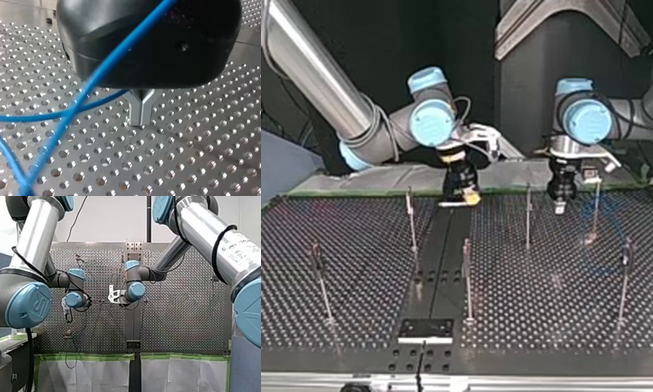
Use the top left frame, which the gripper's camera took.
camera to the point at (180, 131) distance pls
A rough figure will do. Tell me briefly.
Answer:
Estimated at 27 cm.
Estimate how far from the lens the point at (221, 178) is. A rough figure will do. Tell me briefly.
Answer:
Approximately 23 cm.
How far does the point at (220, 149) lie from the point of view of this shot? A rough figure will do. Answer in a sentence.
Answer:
It's roughly 26 cm from the lens.
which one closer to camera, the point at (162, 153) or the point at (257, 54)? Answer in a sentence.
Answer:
The point at (162, 153) is nearer.
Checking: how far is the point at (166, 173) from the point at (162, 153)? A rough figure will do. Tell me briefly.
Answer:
Around 2 cm, point to point.
